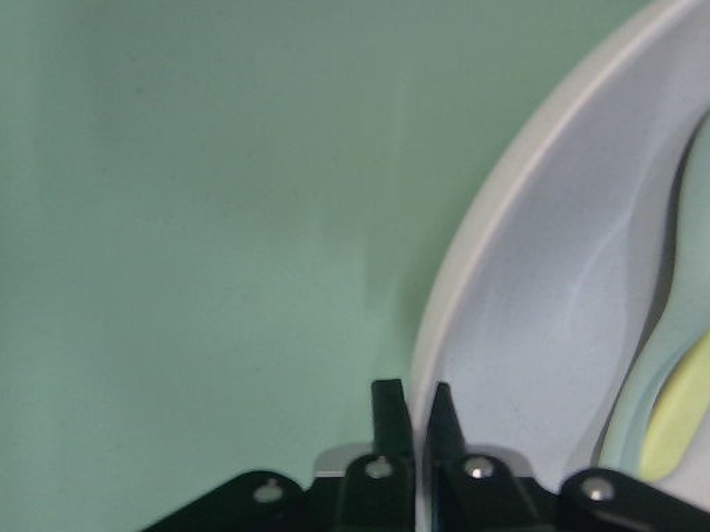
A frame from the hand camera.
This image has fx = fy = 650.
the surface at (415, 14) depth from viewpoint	16.5 cm
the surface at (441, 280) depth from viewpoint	14.0 cm
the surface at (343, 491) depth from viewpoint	10.5 cm
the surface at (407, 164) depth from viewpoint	18.0 cm
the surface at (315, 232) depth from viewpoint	17.7 cm
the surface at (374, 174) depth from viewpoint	17.7 cm
